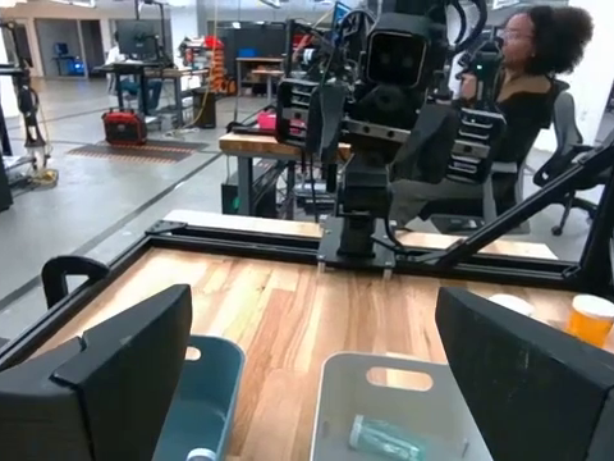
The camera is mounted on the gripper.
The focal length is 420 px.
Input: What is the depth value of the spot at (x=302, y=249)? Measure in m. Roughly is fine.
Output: 0.73m
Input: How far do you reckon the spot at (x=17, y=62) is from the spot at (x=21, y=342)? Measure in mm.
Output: 4306mm
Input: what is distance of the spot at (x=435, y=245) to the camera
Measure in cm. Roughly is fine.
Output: 74cm
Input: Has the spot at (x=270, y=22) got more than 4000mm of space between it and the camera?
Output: yes
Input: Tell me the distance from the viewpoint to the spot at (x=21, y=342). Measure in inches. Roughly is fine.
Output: 18in
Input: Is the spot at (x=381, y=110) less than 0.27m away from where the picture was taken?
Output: no
